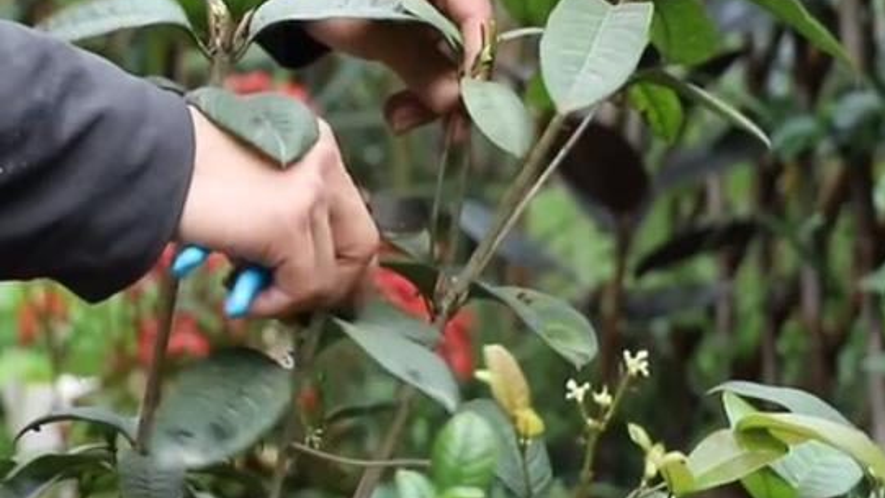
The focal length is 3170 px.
Depth estimate for the thin twig near (359,461), please.
Roughly 5.7 feet.
The green plant stalk near (592,451) is how far from the camera?
Roughly 5.2 feet.
